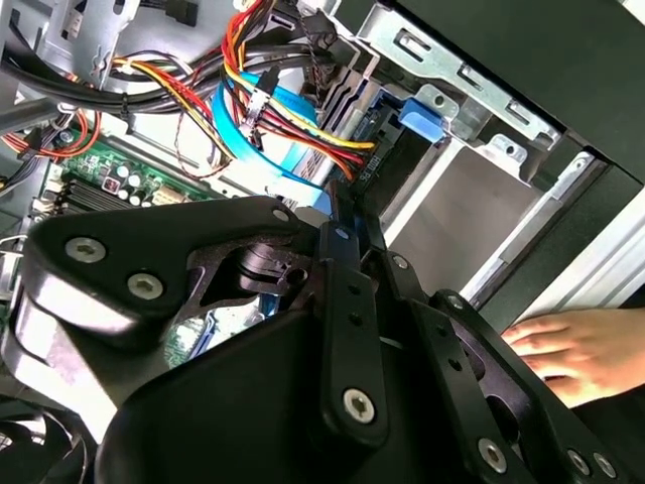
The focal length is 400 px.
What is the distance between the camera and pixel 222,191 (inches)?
12.1 inches.

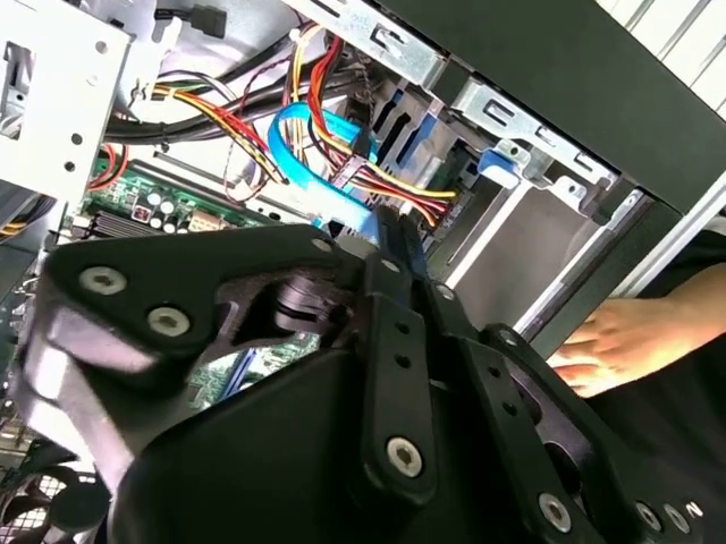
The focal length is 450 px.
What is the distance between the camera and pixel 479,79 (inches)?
5.9 inches.

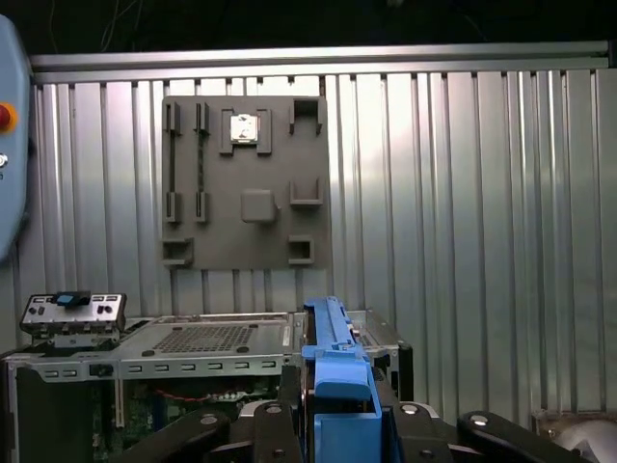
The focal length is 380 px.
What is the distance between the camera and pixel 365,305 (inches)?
19.3 inches.

